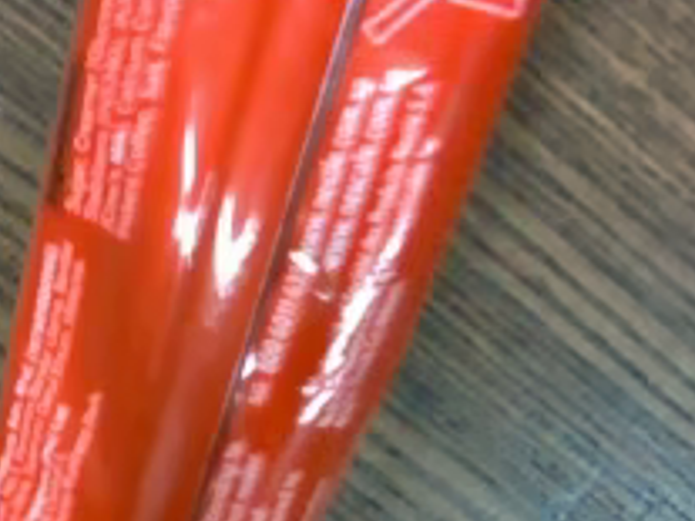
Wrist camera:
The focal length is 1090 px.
[INFO] point (616, 119) to point (310, 42) straight line (centimeters): 3.4
[INFO] point (371, 28) to point (431, 324) straight line (centimeters): 3.2
[INFO] point (310, 334) to point (1, 230) straight line (centimeters): 2.9
